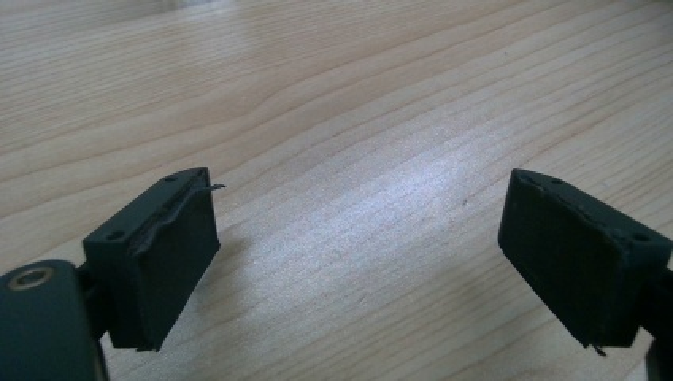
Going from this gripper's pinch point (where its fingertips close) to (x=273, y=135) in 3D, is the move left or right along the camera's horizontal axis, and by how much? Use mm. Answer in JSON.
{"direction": "left", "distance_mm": 34}

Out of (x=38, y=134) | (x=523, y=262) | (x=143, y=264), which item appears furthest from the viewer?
(x=38, y=134)

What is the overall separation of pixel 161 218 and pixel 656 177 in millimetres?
172

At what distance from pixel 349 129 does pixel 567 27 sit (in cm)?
13.0

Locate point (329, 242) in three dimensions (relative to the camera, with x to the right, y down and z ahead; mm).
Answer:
(-2, 17, 112)

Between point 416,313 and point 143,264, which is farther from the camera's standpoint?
point 416,313

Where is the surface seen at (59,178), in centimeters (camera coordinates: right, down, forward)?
(-9.3, -0.4, 11.5)

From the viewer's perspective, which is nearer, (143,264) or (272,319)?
(143,264)

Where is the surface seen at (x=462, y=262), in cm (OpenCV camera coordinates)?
(4.2, 2.4, 11.2)

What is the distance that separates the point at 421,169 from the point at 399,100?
0.032 metres

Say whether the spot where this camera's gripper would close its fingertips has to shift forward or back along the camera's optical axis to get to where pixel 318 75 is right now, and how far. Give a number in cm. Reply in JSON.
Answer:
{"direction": "forward", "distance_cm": 3.1}

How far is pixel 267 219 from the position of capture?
114 millimetres

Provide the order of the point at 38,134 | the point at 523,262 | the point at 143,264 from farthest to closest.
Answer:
the point at 38,134
the point at 523,262
the point at 143,264

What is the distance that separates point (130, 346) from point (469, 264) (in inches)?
3.74

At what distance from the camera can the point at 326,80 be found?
0.143m

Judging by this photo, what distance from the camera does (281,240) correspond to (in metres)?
0.111

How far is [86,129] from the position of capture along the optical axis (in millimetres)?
124

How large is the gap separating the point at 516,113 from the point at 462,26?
0.054m

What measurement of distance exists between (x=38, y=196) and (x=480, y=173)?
0.152 m

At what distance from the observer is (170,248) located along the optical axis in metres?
0.071

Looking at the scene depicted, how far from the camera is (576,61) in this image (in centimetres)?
16.0

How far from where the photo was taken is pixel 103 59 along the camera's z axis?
0.140 m

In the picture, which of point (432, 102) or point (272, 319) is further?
point (432, 102)

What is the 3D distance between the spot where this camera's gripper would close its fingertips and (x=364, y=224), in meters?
0.006

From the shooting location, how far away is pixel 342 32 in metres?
0.157

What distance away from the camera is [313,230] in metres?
0.113

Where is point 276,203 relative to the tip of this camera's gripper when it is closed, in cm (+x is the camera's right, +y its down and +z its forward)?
(-3.0, -0.2, 0.4)
